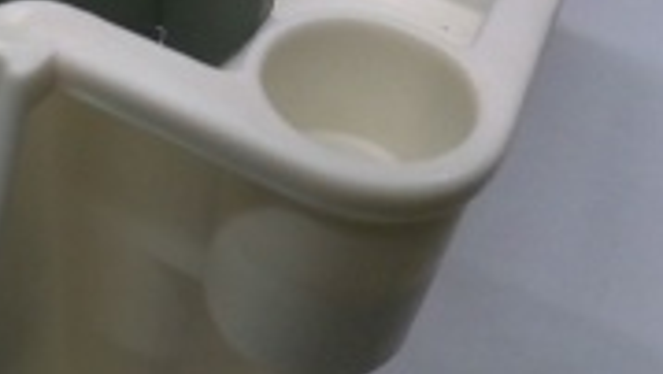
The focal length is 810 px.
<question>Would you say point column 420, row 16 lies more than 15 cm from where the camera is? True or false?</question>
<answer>true</answer>
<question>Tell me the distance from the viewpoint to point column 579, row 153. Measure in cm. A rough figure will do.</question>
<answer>about 19 cm</answer>
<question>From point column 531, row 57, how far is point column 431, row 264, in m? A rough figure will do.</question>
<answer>about 0.02 m</answer>
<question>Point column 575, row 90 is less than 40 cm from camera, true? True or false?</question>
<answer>true</answer>
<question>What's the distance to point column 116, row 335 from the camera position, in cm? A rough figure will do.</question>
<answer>about 9 cm</answer>
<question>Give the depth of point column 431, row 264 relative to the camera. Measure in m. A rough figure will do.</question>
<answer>about 0.06 m</answer>
